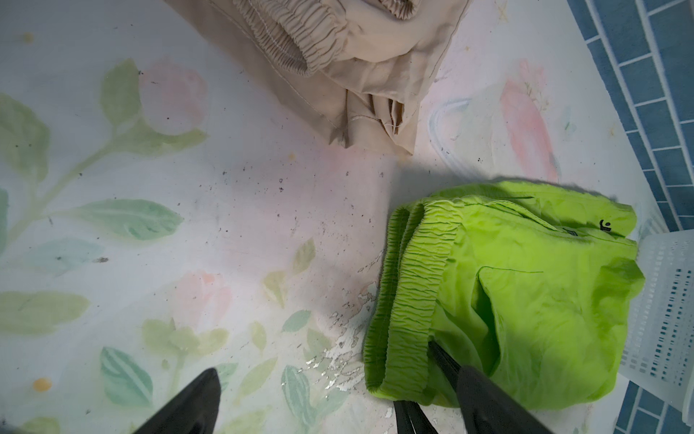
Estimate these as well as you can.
Q: Tell me the distance between the spot at pixel (378,139) and the spot at pixel (142,136).
1) 32.1 cm
2) 17.7 cm
A: 2
Q: Tell me the distance between the spot at pixel (482,398) and the spot at pixel (382,233).
1) 8.3 cm
2) 17.6 cm
A: 2
Q: Tell me the distance between the spot at pixel (158,397) and the spot at pixel (617,333).
1) 32.4 cm
2) 17.5 cm
3) 60.0 cm
4) 9.5 cm
A: 3
Q: When you look at this picture and think about how far things are from the camera, which would you say is nearer, the spot at pixel (382,233) or the spot at pixel (158,397)?
1) the spot at pixel (158,397)
2) the spot at pixel (382,233)
A: 1
Q: What's the depth of the spot at pixel (617,333) in this frame?
1) 37.7 cm
2) 23.3 cm
A: 1
Q: How far from the camera would you say the spot at pixel (482,398) is?
1) 14.0 cm
2) 4.1 cm
3) 7.6 cm
A: 3
Q: How far does the camera sit from the spot at pixel (378,139)?
1) 22.3 cm
2) 38.3 cm
A: 1
